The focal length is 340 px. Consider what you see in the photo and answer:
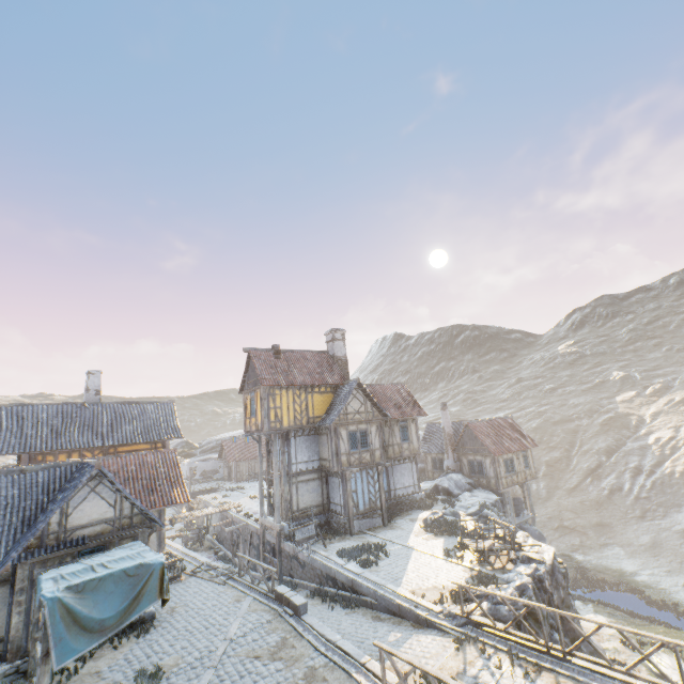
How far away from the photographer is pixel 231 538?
1106 inches

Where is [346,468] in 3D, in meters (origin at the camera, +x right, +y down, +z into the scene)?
(0.32, 8.36, 22.58)

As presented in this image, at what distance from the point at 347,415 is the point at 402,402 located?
6.78 metres

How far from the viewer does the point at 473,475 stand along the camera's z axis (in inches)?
1272

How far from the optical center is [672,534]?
35375 millimetres

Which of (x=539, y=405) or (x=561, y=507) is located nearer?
(x=561, y=507)

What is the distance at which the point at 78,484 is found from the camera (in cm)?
1293

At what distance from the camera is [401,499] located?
26.4m

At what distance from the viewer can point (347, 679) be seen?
976 cm

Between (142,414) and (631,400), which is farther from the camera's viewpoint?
(631,400)

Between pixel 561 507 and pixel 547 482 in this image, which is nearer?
pixel 561 507

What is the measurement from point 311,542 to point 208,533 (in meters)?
19.4

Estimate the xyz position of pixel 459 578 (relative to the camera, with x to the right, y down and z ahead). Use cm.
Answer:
(513, 1038, 1499)

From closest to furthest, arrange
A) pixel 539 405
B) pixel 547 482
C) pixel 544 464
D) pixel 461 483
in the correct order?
pixel 461 483 → pixel 547 482 → pixel 544 464 → pixel 539 405

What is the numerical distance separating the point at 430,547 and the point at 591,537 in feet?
108

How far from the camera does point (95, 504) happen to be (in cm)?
1380

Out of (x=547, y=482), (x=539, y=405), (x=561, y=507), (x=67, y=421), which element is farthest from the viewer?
(x=539, y=405)

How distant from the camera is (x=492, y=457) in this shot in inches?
1216

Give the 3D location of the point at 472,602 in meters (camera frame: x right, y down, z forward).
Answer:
(4.92, 9.78, 12.85)

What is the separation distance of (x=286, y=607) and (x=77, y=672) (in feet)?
22.4

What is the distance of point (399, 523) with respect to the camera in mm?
23547

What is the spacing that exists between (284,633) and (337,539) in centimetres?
963

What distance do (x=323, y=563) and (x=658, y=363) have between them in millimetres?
91296
